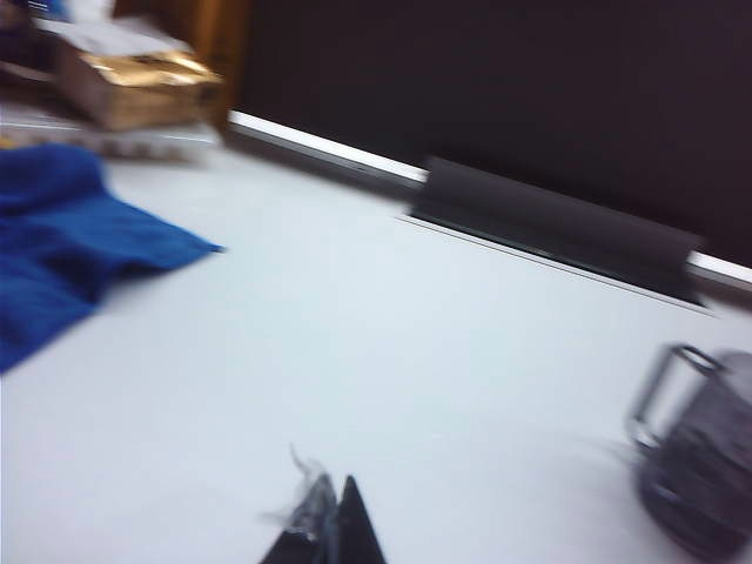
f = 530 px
From the camera, how far is the blue cloth seen at (69,252)? Give it in millimetres. Digits only. 368
How long is the low dark bracket seen at (552,223), as best you can tell? Give it in millimetres. Digits only. 359
Which is the closer of the two, the crumpled golden-brown package seen at (134,82) or the white table seen at (351,353)? white table
Is it the low dark bracket seen at (552,223) or the cup seen at (703,460) that's closer to the camera? cup
